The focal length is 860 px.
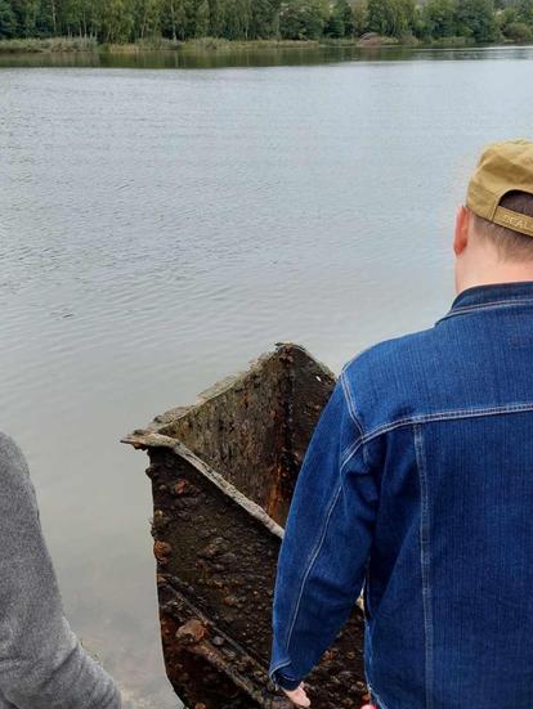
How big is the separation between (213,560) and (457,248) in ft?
7.23

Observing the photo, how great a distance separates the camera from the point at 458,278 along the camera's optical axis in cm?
173

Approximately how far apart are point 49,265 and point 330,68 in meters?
44.9

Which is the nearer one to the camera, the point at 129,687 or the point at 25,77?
the point at 129,687

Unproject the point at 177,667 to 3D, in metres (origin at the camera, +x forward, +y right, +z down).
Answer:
(3.92, -0.41, 1.45)

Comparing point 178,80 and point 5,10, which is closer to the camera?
point 178,80

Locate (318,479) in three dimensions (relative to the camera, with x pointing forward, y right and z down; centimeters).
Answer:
(177, 11, 26)

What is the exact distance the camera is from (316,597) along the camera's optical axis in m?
1.82

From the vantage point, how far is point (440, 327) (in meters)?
1.65

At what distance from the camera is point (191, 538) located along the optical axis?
11.7 feet

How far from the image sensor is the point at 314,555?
5.84 feet

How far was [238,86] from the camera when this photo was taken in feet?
131

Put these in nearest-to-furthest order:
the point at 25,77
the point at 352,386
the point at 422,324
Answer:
the point at 352,386
the point at 422,324
the point at 25,77

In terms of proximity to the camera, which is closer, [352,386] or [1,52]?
[352,386]

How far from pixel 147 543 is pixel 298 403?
1743 mm

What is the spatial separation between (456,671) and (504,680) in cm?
10

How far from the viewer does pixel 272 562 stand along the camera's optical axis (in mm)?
3436

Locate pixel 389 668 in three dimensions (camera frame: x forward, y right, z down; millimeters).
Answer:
(1823, 267, 684)

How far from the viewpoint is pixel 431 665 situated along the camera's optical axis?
5.71 feet

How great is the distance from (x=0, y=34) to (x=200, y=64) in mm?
33090

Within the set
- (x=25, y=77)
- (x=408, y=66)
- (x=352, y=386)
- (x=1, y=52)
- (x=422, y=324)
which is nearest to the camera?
(x=352, y=386)

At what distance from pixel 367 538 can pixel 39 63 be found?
59750 mm

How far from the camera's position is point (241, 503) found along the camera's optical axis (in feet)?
11.2
